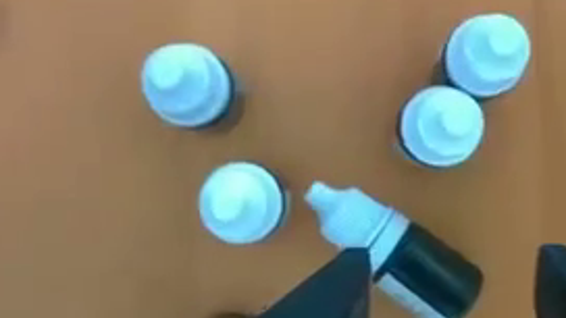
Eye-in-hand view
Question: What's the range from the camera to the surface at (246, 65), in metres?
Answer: 0.183 metres

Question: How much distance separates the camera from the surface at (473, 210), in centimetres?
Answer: 17.7 centimetres

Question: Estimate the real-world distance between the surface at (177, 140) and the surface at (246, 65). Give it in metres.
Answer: 0.027 metres

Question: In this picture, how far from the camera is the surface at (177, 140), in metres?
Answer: 0.184 metres

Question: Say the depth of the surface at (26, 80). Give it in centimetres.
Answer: 18.8 centimetres

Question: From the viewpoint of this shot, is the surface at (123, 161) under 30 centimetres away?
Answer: Yep

